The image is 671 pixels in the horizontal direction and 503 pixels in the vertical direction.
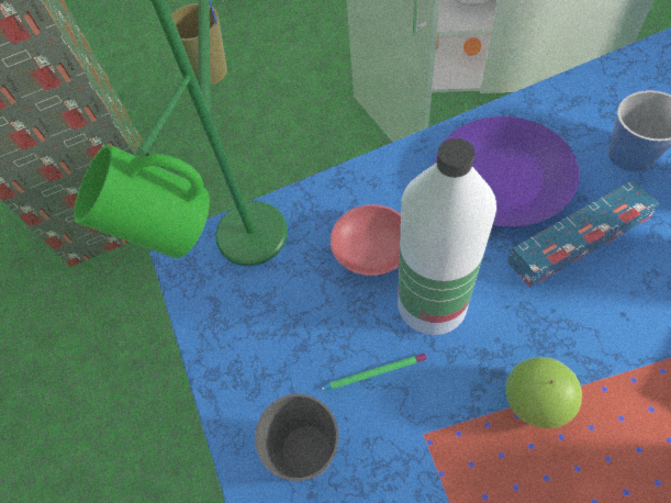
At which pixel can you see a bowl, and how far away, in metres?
(368, 239), 0.813 metres

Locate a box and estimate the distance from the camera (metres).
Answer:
(581, 233), 0.752 metres

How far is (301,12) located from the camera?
7.717 feet

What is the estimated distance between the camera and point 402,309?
734 mm

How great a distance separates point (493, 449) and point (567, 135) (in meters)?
0.48

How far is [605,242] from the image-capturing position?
778 millimetres

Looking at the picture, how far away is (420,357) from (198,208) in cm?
36.7

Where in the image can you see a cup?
(297, 437)

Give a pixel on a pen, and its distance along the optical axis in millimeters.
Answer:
(376, 371), 714 millimeters

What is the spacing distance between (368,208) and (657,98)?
0.41 meters

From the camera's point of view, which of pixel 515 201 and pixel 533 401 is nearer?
pixel 533 401

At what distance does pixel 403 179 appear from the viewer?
86.3cm

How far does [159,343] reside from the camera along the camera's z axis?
5.512ft

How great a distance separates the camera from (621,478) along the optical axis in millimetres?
647

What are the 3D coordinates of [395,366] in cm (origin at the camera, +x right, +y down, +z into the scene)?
(7.3, 14.2, 71.6)

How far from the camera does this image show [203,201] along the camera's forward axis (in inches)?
19.08

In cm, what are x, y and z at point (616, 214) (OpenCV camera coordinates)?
(35.4, -4.7, 76.1)

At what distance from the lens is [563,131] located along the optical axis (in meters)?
0.88

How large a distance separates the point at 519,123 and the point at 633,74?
21.0cm
